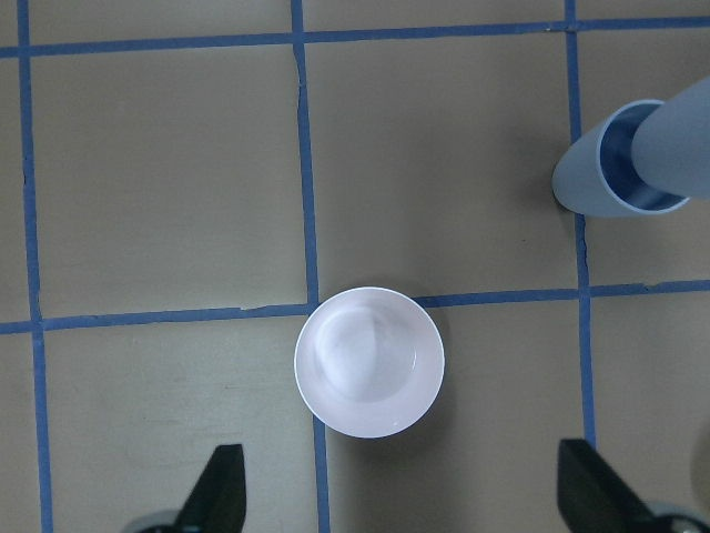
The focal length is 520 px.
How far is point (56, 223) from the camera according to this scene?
17.94 inches

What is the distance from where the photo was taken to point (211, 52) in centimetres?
45.1

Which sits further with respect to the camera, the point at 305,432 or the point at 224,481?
the point at 305,432

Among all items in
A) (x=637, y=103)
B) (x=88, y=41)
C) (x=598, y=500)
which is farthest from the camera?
(x=88, y=41)

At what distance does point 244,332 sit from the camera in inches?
18.22

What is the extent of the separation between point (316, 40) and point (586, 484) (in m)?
0.425

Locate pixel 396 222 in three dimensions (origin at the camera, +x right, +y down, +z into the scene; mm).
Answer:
(29, -38, 463)

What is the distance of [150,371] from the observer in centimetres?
46.2

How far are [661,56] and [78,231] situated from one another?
54.0 cm

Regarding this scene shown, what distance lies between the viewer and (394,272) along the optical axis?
18.33 inches

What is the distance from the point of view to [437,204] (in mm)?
463

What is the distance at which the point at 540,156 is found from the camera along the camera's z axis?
0.463 m

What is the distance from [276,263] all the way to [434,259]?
14.1 centimetres

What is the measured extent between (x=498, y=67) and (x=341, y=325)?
267mm

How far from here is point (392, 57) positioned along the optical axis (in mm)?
455

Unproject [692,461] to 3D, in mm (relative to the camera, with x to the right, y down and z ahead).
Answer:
(305, 182, 479)

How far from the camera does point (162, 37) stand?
44.9 cm

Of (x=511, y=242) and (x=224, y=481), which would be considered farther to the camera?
(x=511, y=242)

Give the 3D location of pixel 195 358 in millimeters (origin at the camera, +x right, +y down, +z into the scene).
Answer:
(-150, 83, 462)

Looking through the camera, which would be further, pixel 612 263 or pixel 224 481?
pixel 612 263

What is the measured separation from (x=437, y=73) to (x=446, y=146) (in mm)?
63

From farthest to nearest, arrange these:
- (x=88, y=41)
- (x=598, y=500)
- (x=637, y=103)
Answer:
(x=88, y=41)
(x=637, y=103)
(x=598, y=500)

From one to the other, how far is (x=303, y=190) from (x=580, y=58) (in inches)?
10.71
